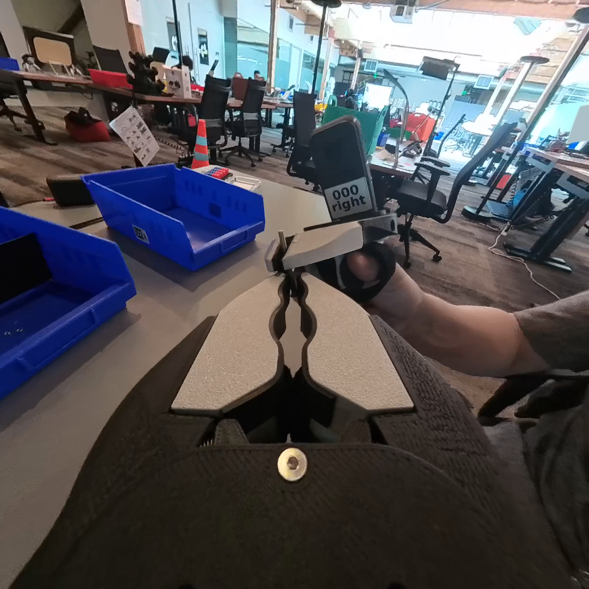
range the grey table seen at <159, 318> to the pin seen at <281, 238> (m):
0.31
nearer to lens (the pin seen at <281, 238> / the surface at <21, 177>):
pin seen at <281, 238>
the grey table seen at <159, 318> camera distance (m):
0.36
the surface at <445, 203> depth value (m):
1.95
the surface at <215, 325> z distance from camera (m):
0.09
